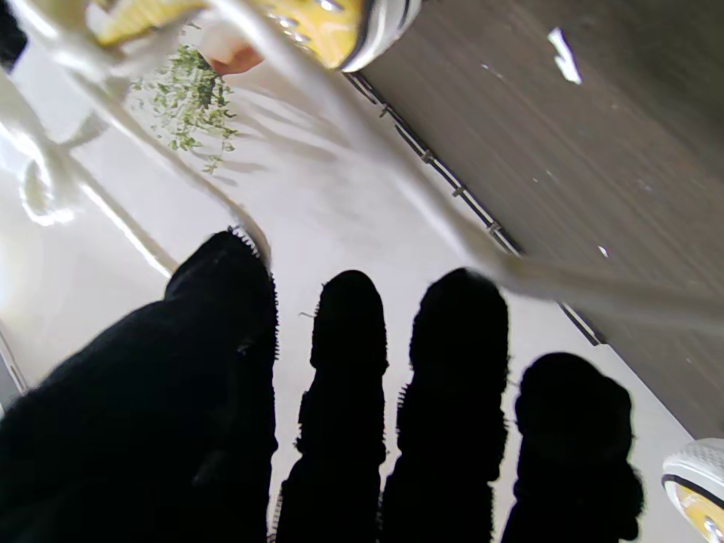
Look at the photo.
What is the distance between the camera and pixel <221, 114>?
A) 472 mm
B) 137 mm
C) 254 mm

A

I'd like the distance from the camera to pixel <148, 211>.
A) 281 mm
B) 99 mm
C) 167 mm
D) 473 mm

D

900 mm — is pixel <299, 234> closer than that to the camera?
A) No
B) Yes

B

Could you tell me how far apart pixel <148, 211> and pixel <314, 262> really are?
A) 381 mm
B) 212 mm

B

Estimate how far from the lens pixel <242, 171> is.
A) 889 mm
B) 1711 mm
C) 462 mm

C

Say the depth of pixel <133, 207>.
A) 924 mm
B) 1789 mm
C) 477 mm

C

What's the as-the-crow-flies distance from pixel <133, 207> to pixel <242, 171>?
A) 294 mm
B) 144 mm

B

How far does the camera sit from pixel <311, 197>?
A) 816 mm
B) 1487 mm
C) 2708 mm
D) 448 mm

D

